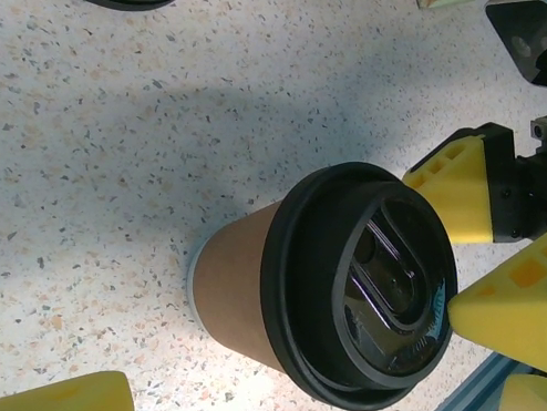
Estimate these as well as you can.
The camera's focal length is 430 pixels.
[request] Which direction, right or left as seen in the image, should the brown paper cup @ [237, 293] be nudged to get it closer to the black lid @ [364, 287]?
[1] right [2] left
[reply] 1
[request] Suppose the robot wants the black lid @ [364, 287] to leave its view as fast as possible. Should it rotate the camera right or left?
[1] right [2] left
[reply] 2
